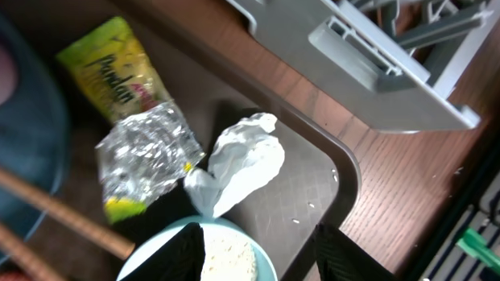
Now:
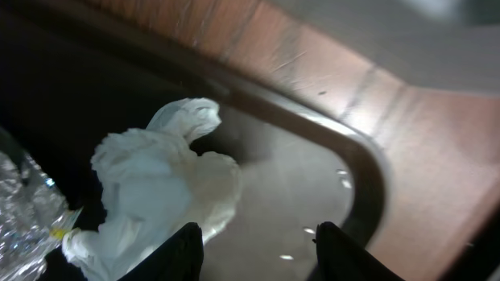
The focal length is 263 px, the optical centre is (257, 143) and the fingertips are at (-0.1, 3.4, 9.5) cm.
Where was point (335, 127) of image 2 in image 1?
[335, 142]
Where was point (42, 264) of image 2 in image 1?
[174, 183]
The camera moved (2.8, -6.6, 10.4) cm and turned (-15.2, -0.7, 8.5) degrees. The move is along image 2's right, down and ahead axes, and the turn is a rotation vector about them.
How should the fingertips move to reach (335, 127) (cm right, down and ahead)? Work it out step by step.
In image 1: (335, 142)
Lens distortion: small
With the camera's turn undone = (335, 142) rotated by (15.2, 0.7, -8.5) degrees = (336, 58)
Parallax in y = 58 - 127 = -69 px
Pixels from centre = 58 - 143 = -85 px
Depth = (focal length · move down - pixels from centre · move ahead) / parallax = (263 · (-6.6) - (-85) · 10.4) / (-69) = (-1735.8 - (-884)) / (-69) = -851.8 / (-69) = 12.3 cm
Right of the camera = (x - centre x) · depth / focal length = (335 - 257) · 12.3 / 263 = 3.6 cm
Down from the camera = (y - centre y) · depth / focal length = (127 - 143) · 12.3 / 263 = -0.7 cm
From the fingertips = (right, down, depth) - fingertips = (3.6, -0.7, 12.3) - (-0.1, 3.4, 9.5) = (3.7, -4.1, 2.8) cm
Between the fingers? no
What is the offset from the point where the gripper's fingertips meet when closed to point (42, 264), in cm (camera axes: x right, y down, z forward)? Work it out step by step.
In image 1: (174, 183)
Lens distortion: small
With the camera's turn undone = (174, 183) rotated by (15.2, 0.7, -8.5) degrees = (180, 124)
Parallax in y = 124 - 264 = -140 px
Pixels from centre = 124 - 143 = -19 px
Depth = (focal length · move down - pixels from centre · move ahead) / parallax = (263 · (-6.6) - (-19) · 10.4) / (-140) = (-1735.8 - (-197.6)) / (-140) = -1538.2 / (-140) = 11.0 cm
Right of the camera ≈ -9.1 cm
Down from the camera ≈ 5.2 cm
From the fingertips = (right, down, depth) - fingertips = (-9.1, 5.2, 11.0) - (-0.1, 3.4, 9.5) = (-9.0, 1.8, 1.5) cm
Between the fingers? no
